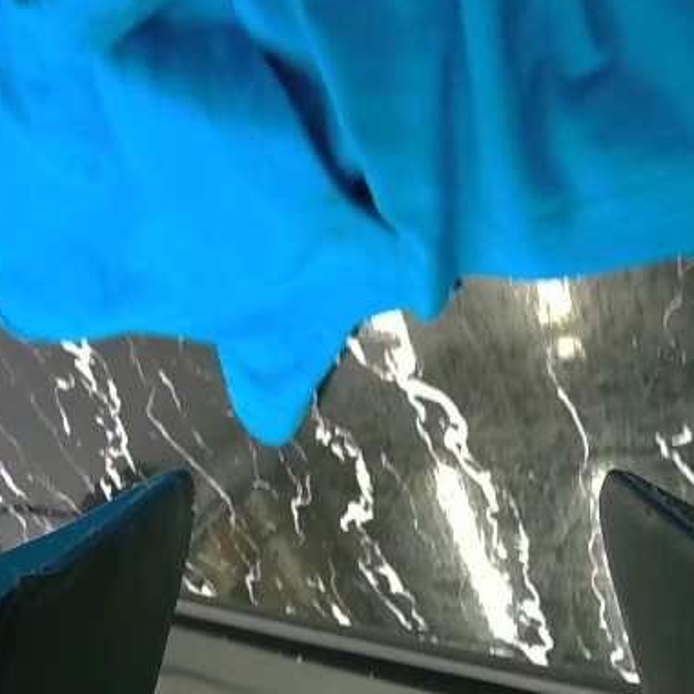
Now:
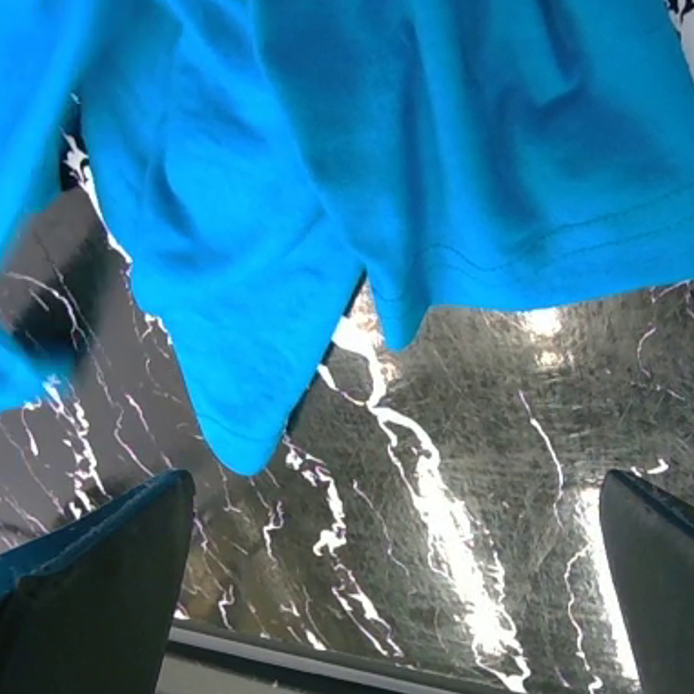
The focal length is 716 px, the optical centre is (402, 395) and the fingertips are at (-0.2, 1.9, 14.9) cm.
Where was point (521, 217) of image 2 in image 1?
[551, 188]
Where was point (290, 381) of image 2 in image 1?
[320, 352]
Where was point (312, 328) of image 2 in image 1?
[344, 302]
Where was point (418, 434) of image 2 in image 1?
[446, 407]
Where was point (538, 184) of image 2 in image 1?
[568, 156]
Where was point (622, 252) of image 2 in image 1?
[648, 223]
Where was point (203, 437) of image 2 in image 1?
[233, 413]
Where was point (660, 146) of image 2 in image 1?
[687, 119]
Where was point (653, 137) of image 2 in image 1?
[680, 110]
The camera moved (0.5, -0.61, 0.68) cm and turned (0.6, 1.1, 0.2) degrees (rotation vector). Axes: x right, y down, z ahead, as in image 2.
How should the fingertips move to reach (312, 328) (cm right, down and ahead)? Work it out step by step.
Match in image 1: (344, 302)
Lens distortion: small
With the camera's turn undone = (344, 302) rotated by (-0.6, -1.1, -0.2) degrees = (330, 310)
Disparity in x = 330 - 312 = 18 px
Pixels from centre = 330 - 402 = -72 px
Depth = (focal length × move right - pixels from centre × move ahead) / disparity = (716 × 0.5 - (-72) × 0.68) / 18 = (358 - (-48.96)) / 18 = 406.96 / 18 = 22.6 cm
Right of the camera = (x - centre x) × depth / focal length = (312 - 402) × 22.6 / 716 = -2.8 cm
Down from the camera = (y - centre y) × depth / focal length = (328 - 395) × 22.6 / 716 = -2.1 cm
From the fingertips = (right, down, depth) - fingertips = (-2.8, -2.1, 22.6) - (-0.2, 1.9, 14.9) = (-2.6, -4.0, 7.7) cm
Between the fingers? no
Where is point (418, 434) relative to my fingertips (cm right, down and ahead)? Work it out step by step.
Match in image 1: (446, 407)
Lens distortion: small
With the camera's turn undone = (446, 407) rotated by (-0.6, -1.1, -0.2) degrees = (432, 414)
Disparity in y = 414 - 434 = -20 px
Pixels from centre = 414 - 395 = 19 px
Depth = (focal length × move down - pixels from centre × move ahead) / disparity = (716 × (-0.61) - 19 × 0.68) / (-20) = (-436.76 - 12.92) / (-20) = -449.68 / (-20) = 22.5 cm
Right of the camera = (x - centre x) × depth / focal length = (418 - 402) × 22.5 / 716 = 0.5 cm
Down from the camera = (y - centre y) × depth / focal length = (434 - 395) × 22.5 / 716 = 1.2 cm
From the fingertips = (right, down, depth) - fingertips = (0.5, 1.2, 22.5) - (-0.2, 1.9, 14.9) = (0.7, -0.7, 7.6) cm
Between the fingers? no
